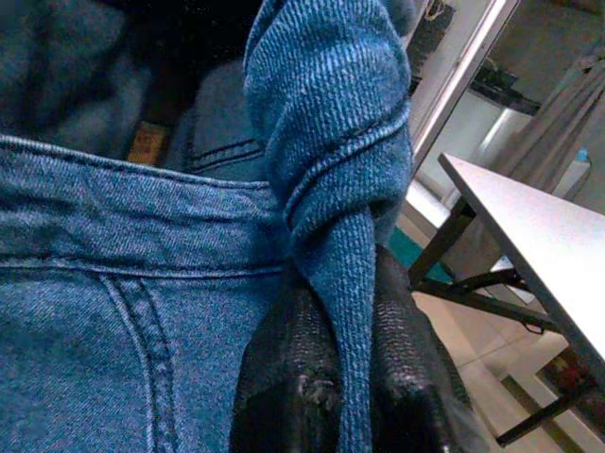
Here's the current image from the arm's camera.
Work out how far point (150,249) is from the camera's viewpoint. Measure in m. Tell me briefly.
Roughly 0.099 meters from the viewpoint.
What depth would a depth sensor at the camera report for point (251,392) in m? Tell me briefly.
Approximately 0.062 meters.
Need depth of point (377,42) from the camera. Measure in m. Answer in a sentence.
It's about 0.074 meters away.
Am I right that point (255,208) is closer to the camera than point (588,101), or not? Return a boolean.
True
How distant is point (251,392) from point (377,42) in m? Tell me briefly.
Straight line: 0.068 meters.
